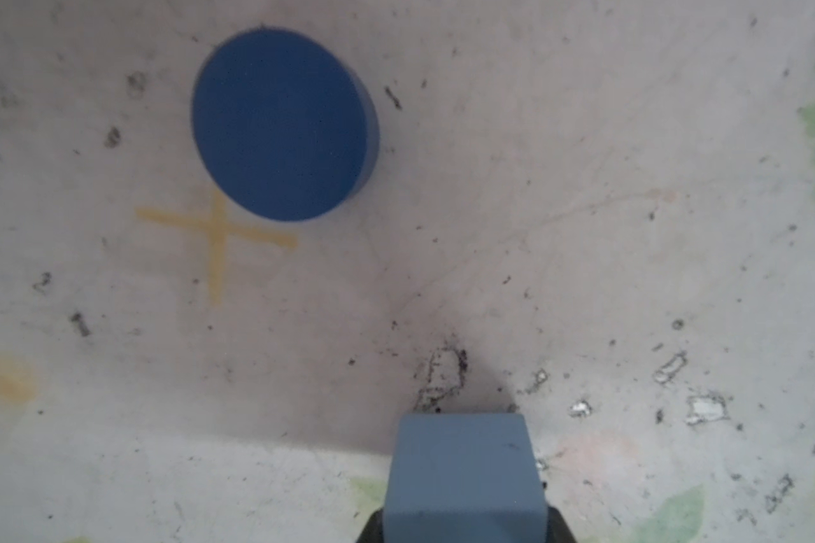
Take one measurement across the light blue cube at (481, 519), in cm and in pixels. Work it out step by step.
True span ≈ 3.1 cm
Edge pixels: (382, 521), (547, 519)
Apparent span = sqrt((547 - 382)^2 + (521 - 519)^2) = 165 px
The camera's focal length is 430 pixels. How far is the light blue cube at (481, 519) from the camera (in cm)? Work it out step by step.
Distance = focal length * true span / apparent span = 430 * 3.1 / 165 = 8.1 cm
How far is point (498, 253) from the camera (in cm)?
9.8
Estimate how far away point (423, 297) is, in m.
0.10
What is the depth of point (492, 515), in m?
0.08
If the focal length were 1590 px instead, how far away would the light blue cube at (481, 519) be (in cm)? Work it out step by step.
Distance = focal length * true span / apparent span = 1590 * 3.1 / 165 = 29.9 cm
